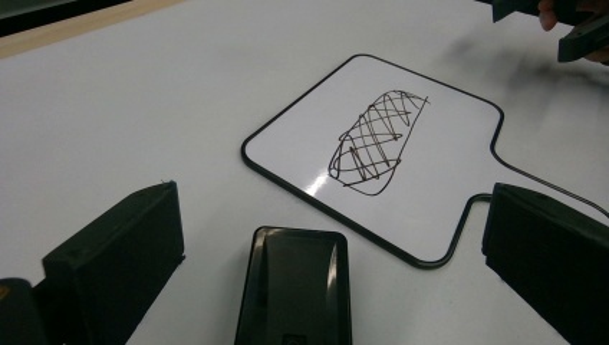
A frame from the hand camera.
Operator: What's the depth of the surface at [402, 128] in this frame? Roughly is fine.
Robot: I'd estimate 0.27 m.
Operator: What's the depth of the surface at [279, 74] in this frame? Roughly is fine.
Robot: I'd estimate 0.32 m.
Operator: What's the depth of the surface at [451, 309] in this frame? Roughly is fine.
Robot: I'd estimate 0.17 m.
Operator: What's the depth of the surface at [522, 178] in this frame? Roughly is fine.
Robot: I'd estimate 0.24 m.
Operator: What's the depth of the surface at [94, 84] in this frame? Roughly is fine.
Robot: I'd estimate 0.28 m.
